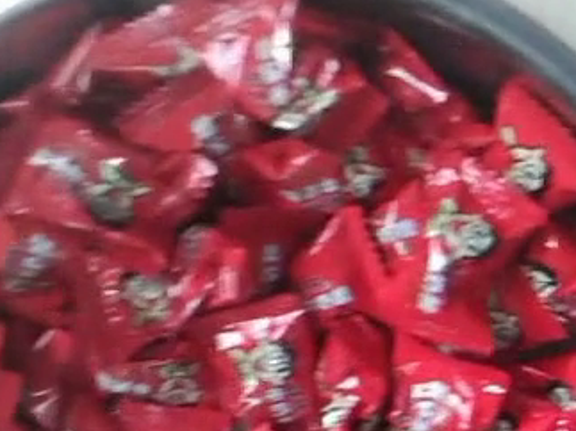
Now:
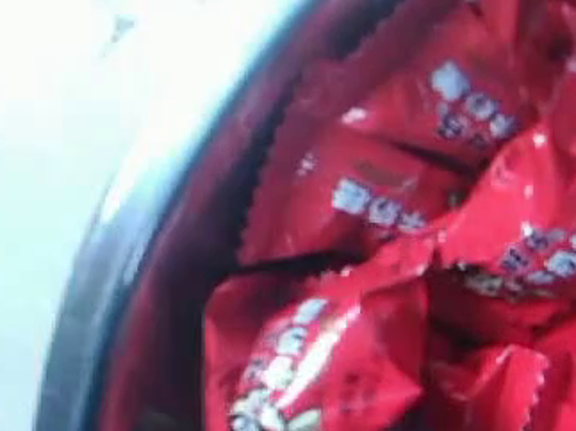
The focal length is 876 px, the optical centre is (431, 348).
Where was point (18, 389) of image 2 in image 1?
out of view
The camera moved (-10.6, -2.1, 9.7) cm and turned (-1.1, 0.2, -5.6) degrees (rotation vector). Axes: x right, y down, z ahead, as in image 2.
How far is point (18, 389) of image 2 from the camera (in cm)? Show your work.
Match in image 1: out of view, so can't triangulate
Depth by eye: about 15.7 cm
